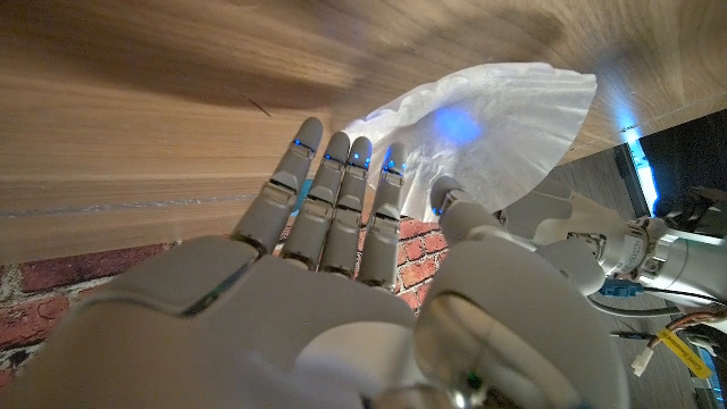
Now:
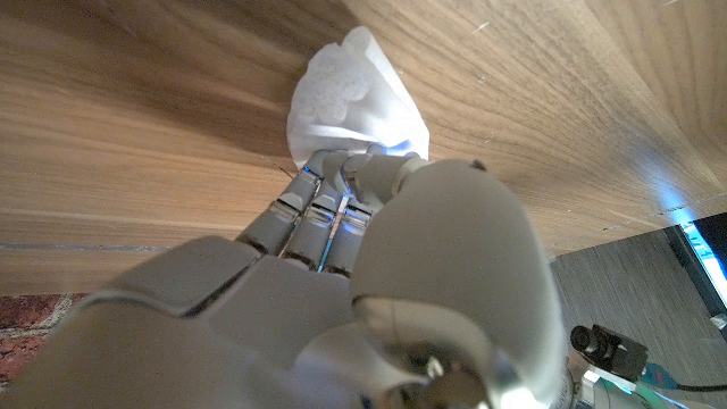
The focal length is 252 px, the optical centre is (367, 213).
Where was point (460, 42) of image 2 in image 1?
out of view
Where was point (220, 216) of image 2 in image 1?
[183, 164]
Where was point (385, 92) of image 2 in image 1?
out of view
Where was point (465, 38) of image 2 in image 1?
out of view
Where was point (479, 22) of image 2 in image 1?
out of view
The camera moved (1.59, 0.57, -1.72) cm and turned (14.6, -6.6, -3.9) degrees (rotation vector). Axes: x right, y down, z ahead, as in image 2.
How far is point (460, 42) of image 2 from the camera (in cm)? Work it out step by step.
Same point in image 1: out of view, so can't triangulate
Estimated depth ≈ 11.2 cm
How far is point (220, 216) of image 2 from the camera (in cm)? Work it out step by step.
Same point in image 1: (183, 164)
Lens distortion: small
With the camera's turn undone = (183, 164) rotated by (-14.6, 6.6, 3.9) degrees = (229, 220)
Shift in x = 229 − 220 = 9 px, too small to triangulate
Estimated depth ≈ 21.1 cm
